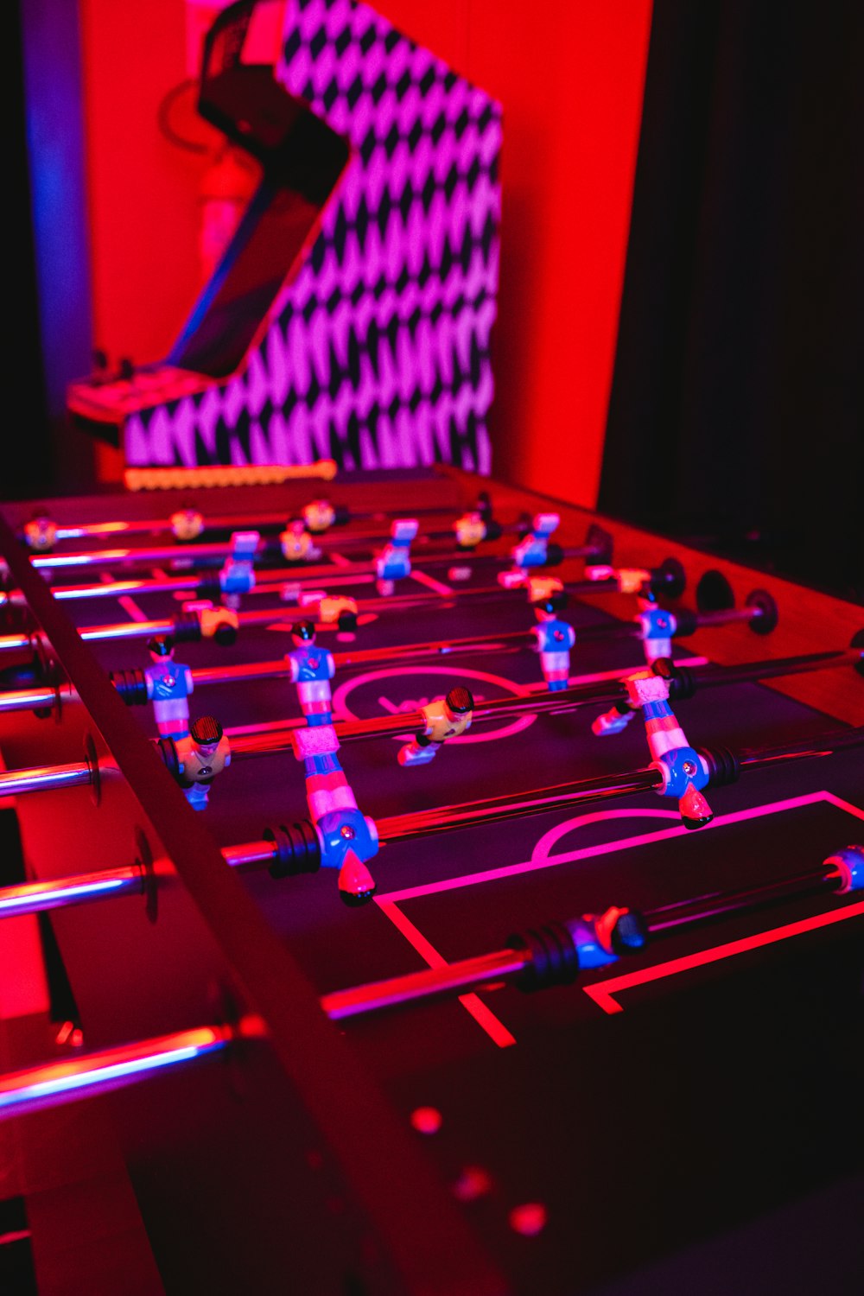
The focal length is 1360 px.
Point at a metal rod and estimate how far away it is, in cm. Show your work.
Pixel: (227, 521)
Edges: (56, 533), (514, 525)
Size in pixels = sqrt((514 - 56)^2 + (533 - 525)^2) = 458 px
Real size: about 51.6 cm
Depth = focal length * real size / size in pixels = 1360 * 51.6 / 458 = 153.2 cm
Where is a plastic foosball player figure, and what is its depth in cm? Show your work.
Pixel: (336, 813)
Edges: (308, 726), (363, 902)
Size in pixels = sqrt((363 - 308)^2 + (902 - 726)^2) = 184 px
Real size: about 11.3 cm
Depth = focal length * real size / size in pixels = 1360 * 11.3 / 184 = 83.5 cm
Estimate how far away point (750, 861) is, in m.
0.909
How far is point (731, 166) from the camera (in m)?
1.954
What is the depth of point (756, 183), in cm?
196.5
